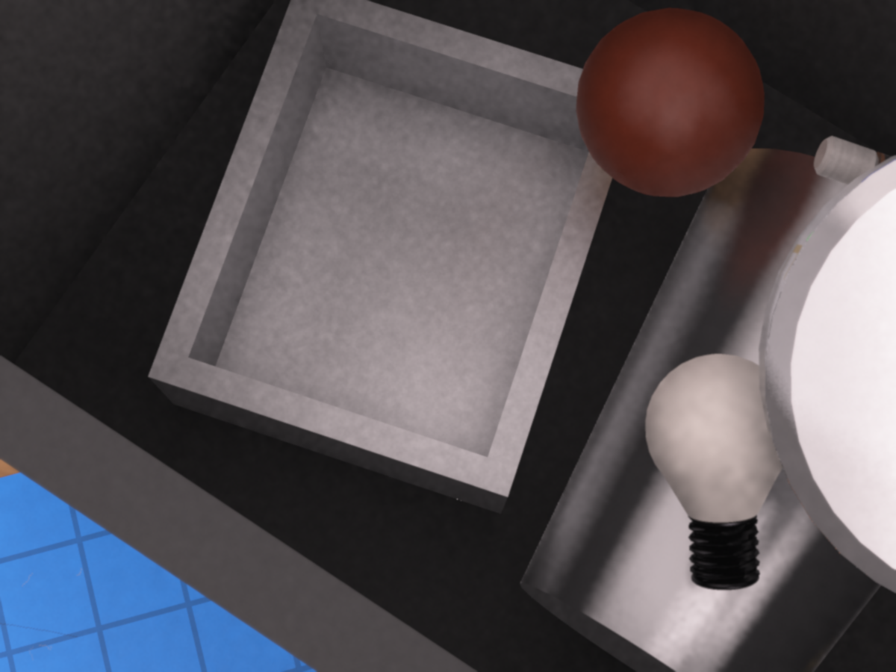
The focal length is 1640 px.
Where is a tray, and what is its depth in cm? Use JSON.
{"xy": [390, 250], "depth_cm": 42.5}
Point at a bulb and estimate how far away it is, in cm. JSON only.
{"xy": [715, 462], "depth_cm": 31.0}
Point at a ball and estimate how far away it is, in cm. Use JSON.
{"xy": [670, 102], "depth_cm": 33.2}
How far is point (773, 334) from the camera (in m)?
0.281
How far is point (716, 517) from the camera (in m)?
0.318
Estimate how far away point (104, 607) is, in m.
0.411
